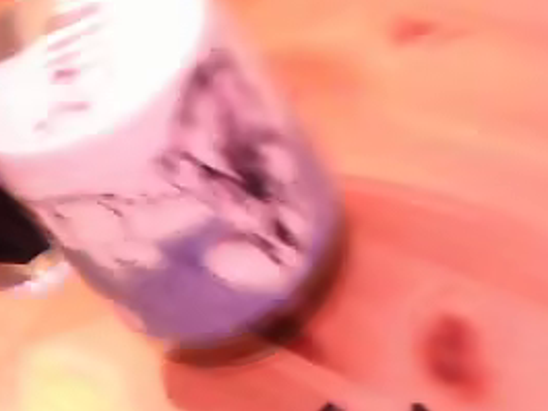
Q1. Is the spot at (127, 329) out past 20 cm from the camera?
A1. yes

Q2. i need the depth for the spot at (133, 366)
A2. 32.3 cm

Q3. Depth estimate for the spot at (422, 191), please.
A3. 32.3 cm

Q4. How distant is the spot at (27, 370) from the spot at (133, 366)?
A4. 4.1 cm

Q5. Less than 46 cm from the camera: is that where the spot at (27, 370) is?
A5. yes

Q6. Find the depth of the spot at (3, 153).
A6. 23.2 cm

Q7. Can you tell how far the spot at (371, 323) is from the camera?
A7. 30.0 cm

